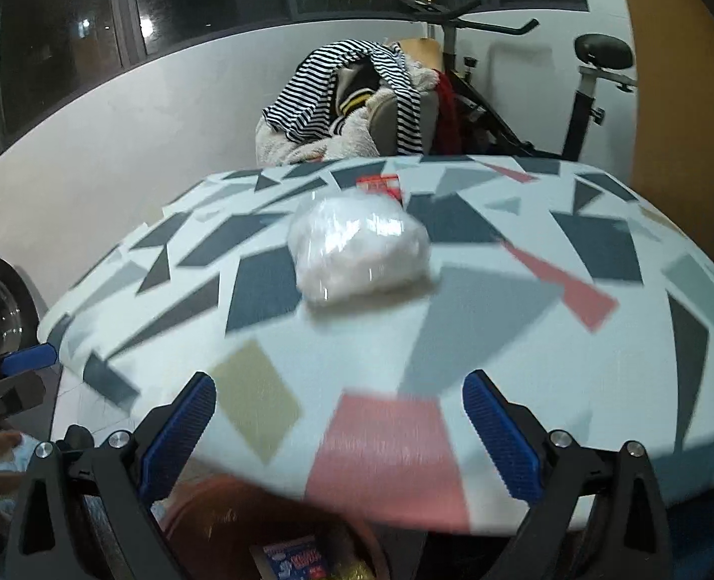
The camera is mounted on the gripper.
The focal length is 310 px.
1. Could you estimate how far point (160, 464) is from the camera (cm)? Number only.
6.1
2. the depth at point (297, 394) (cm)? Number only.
17.9
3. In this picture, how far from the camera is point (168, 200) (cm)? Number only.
102.9
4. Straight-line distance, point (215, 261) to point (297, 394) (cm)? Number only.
22.5
